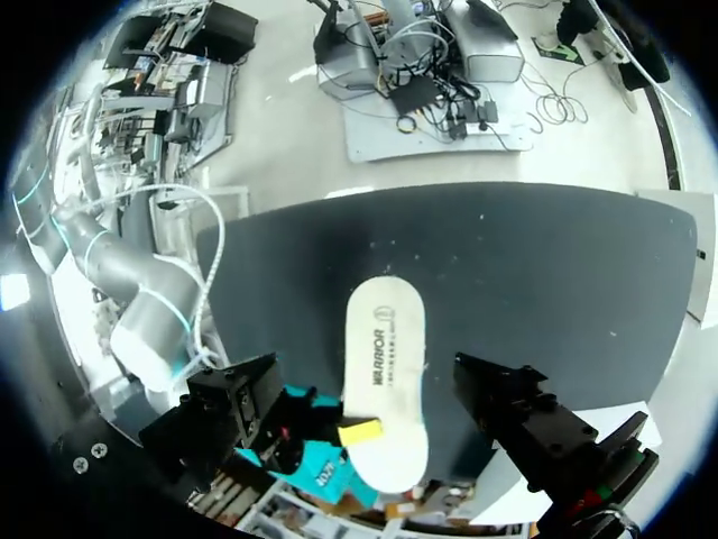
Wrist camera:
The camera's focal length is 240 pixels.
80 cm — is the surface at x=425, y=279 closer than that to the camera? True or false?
true
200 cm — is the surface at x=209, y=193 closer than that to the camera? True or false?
true
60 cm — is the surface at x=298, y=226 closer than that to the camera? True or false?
true
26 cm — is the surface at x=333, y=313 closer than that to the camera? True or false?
false
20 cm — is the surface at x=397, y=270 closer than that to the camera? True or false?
false
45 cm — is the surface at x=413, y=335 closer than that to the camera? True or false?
true
